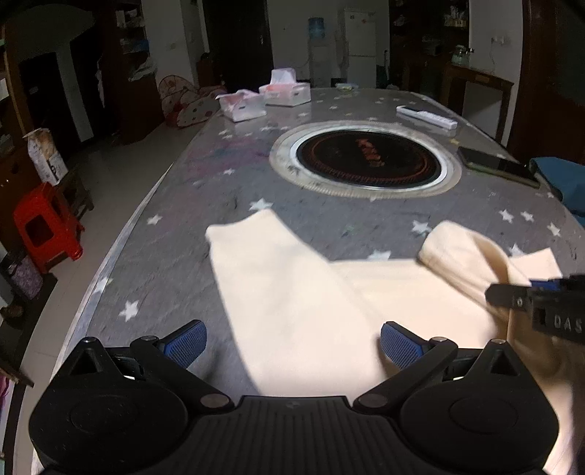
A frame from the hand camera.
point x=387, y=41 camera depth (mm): 3281
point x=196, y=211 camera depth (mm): 320
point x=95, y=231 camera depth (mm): 1518
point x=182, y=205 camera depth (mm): 334
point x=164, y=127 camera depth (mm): 3117
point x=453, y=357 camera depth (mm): 81
